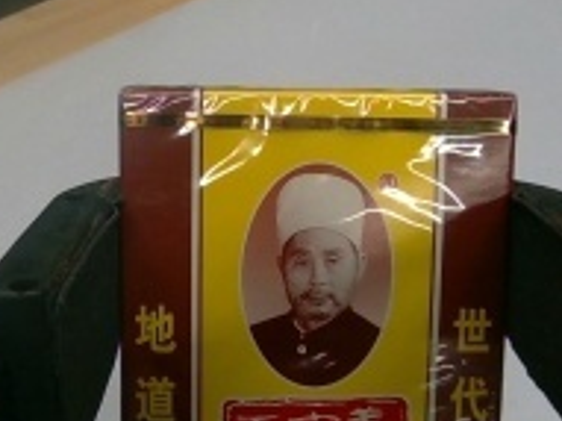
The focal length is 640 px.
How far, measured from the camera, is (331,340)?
9.2 cm

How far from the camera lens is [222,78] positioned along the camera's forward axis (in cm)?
35.9

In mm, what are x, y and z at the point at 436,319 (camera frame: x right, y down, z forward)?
(22, 15, 93)

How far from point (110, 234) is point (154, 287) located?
0.034 feet

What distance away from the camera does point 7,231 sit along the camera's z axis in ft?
0.964

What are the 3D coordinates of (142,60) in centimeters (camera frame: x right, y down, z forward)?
(-8.1, -8.8, 36.9)

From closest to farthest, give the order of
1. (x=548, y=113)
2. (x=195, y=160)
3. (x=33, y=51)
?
(x=195, y=160) < (x=548, y=113) < (x=33, y=51)

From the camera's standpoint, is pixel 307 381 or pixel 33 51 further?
pixel 33 51

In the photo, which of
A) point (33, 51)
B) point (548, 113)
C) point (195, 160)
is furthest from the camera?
point (33, 51)

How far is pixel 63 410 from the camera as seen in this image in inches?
2.71

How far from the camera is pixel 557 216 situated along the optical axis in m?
0.085

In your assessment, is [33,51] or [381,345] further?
[33,51]

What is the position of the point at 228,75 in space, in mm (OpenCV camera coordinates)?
(-30, -77, 361)

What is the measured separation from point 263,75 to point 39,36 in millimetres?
163

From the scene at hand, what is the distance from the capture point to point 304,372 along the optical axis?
92mm

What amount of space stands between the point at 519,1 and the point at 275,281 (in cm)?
37.6

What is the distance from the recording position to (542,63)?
0.368 meters

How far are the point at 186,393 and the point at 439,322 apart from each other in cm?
3.7

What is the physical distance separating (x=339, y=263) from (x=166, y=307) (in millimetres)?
25

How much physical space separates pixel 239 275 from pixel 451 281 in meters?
0.030

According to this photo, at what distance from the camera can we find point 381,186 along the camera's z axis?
90 millimetres

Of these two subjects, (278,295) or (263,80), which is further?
(263,80)

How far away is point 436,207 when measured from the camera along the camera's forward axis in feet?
0.300
